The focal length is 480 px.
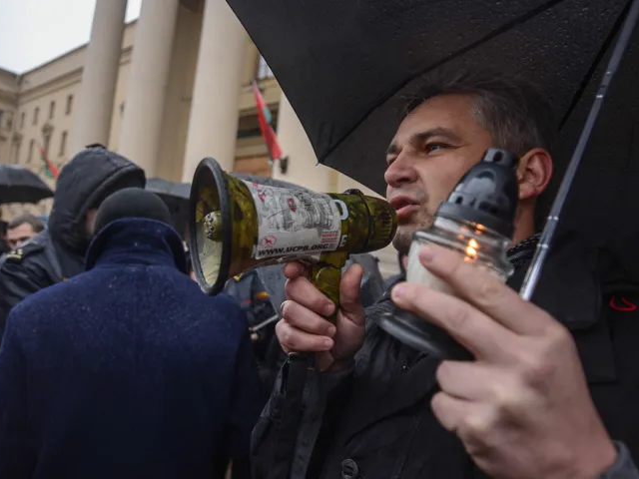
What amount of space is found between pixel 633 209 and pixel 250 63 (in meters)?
15.2

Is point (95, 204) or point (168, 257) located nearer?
point (168, 257)

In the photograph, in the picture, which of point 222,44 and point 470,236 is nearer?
point 470,236

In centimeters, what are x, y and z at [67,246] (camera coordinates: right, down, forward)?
(-164, 5, 300)

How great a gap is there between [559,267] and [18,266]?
2.93 m

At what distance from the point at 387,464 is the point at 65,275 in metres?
2.51

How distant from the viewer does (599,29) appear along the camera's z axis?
1.38 m

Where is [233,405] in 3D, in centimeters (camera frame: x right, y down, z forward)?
(-36, 69, 196)

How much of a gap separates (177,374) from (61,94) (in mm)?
39077

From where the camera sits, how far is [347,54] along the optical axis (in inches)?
65.4

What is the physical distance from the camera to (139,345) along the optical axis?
1769 millimetres

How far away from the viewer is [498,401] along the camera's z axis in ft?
2.03

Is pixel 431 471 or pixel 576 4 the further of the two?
pixel 576 4

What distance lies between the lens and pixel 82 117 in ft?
51.3

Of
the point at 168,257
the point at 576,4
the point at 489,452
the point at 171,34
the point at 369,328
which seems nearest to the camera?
the point at 489,452

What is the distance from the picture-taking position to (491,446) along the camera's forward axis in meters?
0.64

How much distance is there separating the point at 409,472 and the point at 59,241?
2724 mm

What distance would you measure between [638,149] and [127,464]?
80.0 inches

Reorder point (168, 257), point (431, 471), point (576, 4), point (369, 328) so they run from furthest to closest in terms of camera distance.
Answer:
point (168, 257)
point (369, 328)
point (576, 4)
point (431, 471)

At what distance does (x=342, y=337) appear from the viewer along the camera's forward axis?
4.31ft

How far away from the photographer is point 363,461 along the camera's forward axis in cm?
121

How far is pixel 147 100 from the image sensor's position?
41.8ft

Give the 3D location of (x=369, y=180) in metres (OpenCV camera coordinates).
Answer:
(0.23, -0.27, 2.23)
